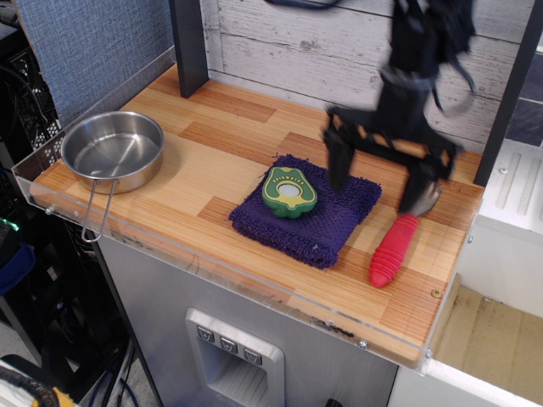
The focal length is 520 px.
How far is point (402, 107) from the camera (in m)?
0.352
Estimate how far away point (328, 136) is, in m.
0.402
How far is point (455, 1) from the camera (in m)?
0.292
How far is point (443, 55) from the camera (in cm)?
32.4
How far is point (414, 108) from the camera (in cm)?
34.9
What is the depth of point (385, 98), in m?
0.355
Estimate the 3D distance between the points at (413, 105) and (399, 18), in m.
0.057
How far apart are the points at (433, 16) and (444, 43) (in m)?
0.023
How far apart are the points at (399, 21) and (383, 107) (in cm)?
5.8
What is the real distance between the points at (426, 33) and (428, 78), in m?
0.032
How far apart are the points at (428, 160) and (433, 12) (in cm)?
10.3
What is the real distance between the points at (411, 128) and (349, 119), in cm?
4.7
